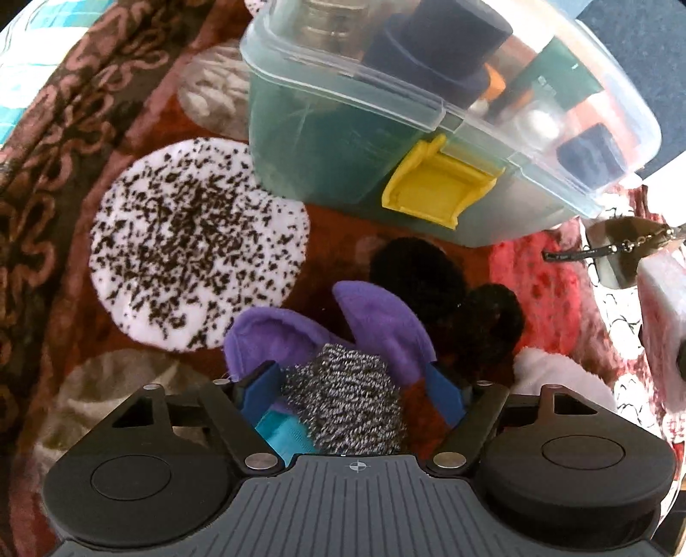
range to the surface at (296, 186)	19 centimeters
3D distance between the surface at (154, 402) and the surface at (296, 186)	15 centimeters
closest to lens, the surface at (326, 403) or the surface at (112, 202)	the surface at (326, 403)
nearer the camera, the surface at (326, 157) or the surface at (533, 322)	the surface at (326, 157)
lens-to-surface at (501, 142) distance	13 centimeters
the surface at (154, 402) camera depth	8 centimeters
